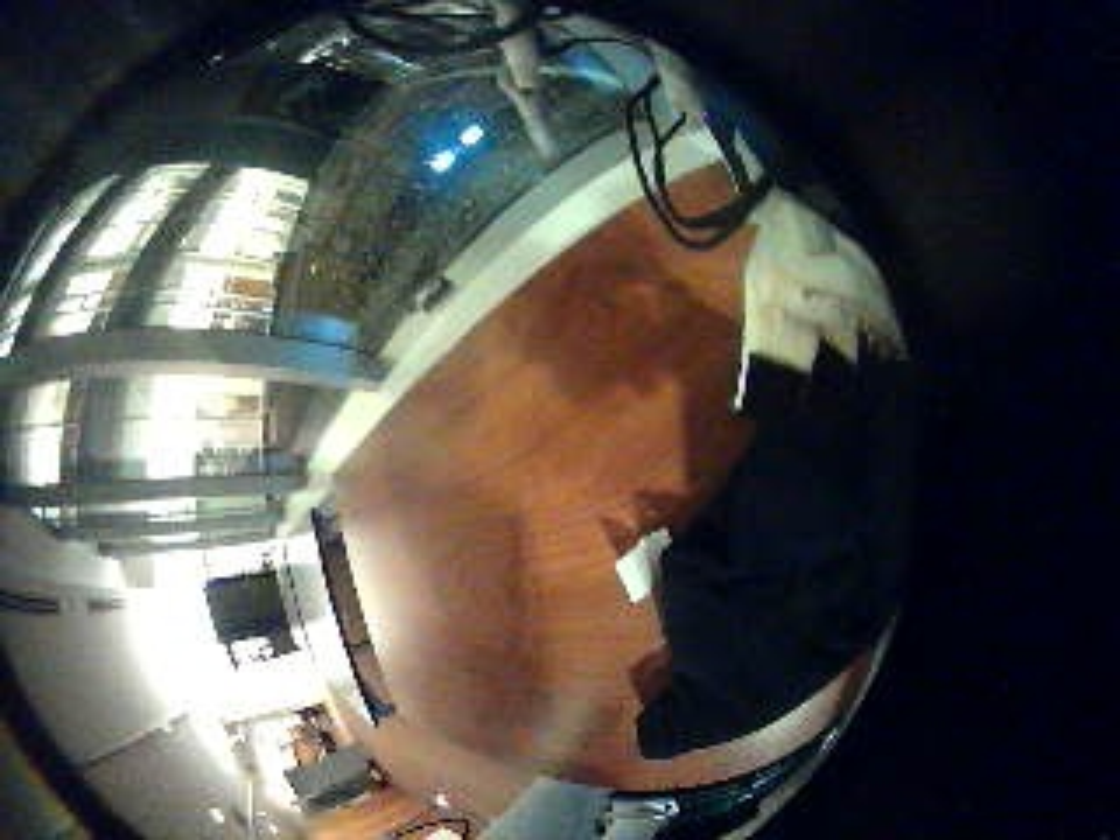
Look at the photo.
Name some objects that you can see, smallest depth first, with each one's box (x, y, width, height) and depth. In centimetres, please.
- white paper piece: [616, 528, 56, 74]; 15.5 cm
- black monitor: [206, 570, 84, 74]; 320.8 cm

